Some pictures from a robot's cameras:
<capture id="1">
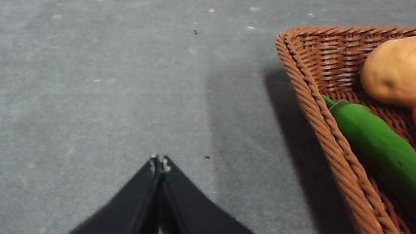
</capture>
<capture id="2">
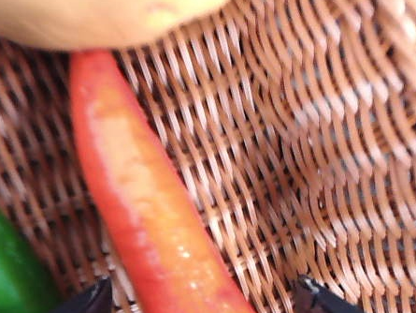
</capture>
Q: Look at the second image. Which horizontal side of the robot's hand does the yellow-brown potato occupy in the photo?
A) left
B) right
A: A
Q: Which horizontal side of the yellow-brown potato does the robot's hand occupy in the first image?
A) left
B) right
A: A
